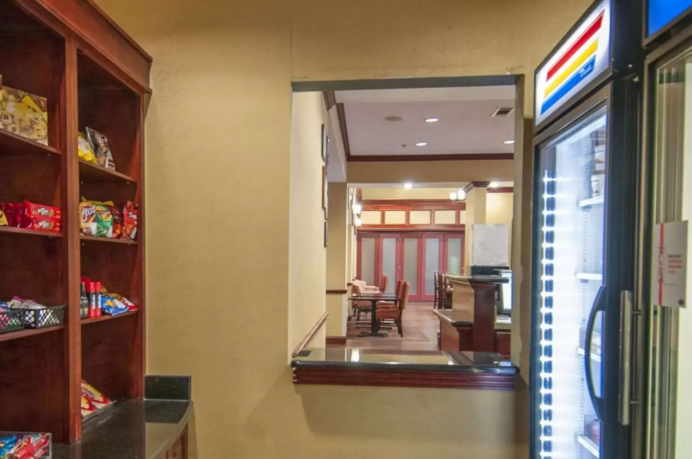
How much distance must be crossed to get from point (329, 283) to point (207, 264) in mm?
5553

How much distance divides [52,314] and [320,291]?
2.90 meters

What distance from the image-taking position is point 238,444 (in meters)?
2.37

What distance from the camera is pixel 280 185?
2458 millimetres

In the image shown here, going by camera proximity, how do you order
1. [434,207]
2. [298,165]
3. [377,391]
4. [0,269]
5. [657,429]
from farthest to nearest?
[434,207] → [298,165] → [377,391] → [0,269] → [657,429]

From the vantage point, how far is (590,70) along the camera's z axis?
5.74 ft

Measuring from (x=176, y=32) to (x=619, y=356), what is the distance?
7.68 ft

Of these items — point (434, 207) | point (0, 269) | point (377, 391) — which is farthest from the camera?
point (434, 207)

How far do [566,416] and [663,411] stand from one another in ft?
2.31

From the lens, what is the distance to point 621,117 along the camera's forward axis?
5.26 ft

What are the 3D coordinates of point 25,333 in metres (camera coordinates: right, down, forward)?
(-1.08, 0.35, 1.60)

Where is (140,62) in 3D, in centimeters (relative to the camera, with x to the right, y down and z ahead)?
(-98, -78, 242)

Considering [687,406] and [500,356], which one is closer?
[687,406]

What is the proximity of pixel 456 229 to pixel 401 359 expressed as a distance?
43.0ft

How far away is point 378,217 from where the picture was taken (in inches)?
608

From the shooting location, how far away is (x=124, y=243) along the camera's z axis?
7.55 feet

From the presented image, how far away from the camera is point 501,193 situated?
10.7m

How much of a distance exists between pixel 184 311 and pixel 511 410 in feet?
5.41

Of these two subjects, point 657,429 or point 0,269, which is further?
point 0,269

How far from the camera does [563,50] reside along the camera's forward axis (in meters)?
2.00

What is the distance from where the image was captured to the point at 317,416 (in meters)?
2.37

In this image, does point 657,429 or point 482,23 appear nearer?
point 657,429

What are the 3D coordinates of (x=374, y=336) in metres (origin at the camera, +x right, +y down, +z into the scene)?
(0.49, 1.92, 8.83)
